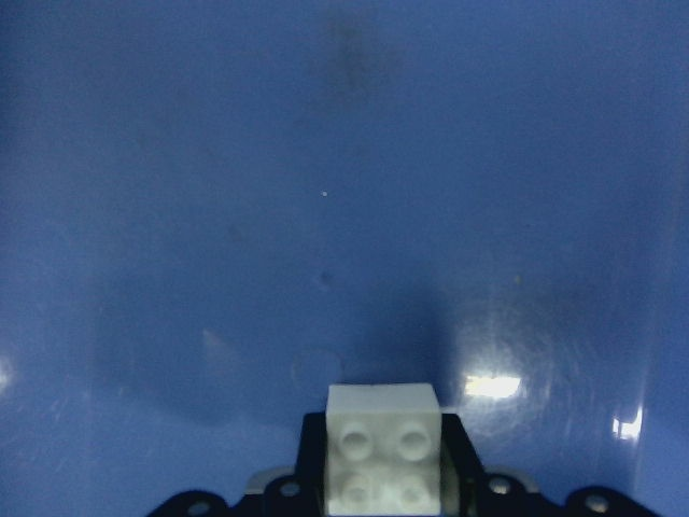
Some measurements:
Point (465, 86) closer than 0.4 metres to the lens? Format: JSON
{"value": true}
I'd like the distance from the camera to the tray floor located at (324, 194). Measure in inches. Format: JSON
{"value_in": 6.3}
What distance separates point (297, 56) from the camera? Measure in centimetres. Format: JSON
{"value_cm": 15.5}
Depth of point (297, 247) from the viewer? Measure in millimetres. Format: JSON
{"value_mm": 161}
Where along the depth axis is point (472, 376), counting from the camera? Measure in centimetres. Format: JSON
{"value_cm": 17.0}
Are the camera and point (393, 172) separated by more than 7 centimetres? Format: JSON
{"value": true}
